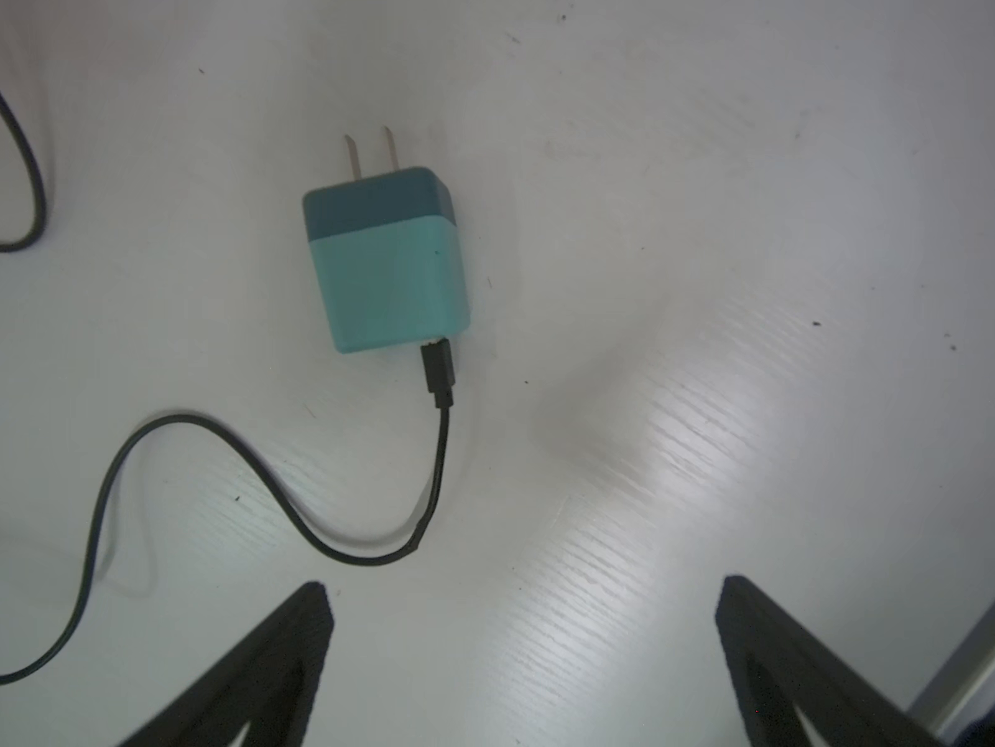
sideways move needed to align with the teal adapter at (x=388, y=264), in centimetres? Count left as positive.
4.1
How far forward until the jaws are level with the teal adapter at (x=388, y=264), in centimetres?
6.3
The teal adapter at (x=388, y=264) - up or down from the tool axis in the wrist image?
up
